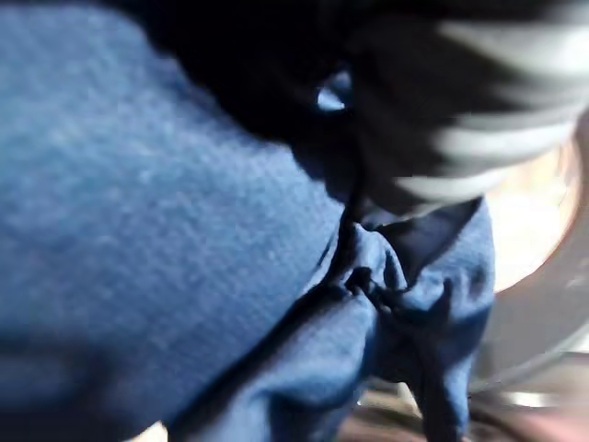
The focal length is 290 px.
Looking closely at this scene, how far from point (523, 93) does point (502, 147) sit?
1.6cm

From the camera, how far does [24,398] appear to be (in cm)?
7.7

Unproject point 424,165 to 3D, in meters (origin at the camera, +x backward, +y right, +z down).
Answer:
(-0.082, 0.036, -0.021)

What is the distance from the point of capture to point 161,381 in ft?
0.28

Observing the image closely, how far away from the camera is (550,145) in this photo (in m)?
0.08

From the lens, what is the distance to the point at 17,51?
0.252 feet

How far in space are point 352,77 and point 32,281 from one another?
10.7cm

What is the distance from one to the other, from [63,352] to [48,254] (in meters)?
0.03

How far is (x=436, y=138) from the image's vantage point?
0.08m

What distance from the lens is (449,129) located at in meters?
0.07

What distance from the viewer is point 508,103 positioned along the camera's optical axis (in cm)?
6.5

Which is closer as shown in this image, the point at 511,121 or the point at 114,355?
the point at 511,121

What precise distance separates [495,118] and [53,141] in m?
0.12

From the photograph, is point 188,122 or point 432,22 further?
point 188,122

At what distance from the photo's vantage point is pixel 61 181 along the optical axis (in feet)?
0.28

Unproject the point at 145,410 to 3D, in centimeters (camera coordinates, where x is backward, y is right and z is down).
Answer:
(-8.5, -4.6, 5.1)

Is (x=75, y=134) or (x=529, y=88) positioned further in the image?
(x=75, y=134)

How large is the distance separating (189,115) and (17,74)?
2.00 inches

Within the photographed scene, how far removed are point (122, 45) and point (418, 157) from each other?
0.267ft

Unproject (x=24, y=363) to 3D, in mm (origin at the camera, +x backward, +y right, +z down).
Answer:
(-74, -72, 33)

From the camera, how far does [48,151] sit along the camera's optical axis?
0.08m
